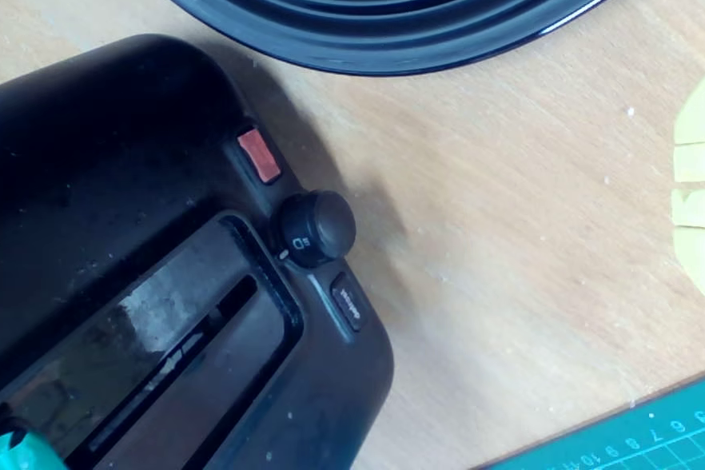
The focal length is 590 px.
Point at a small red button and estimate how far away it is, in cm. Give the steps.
Position in the image: (252, 143)
Endpoints: (246, 133), (274, 179)
Apparent size = √((274 - 246)² + (179 - 133)²) = 54 px
True size ≈ 2.6 cm
Distance = focal length × true size / apparent size = 590 × 2.6 / 54 = 28.4 cm
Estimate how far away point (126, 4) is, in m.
0.359
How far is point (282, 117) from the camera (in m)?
0.343
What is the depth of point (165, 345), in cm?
22.4
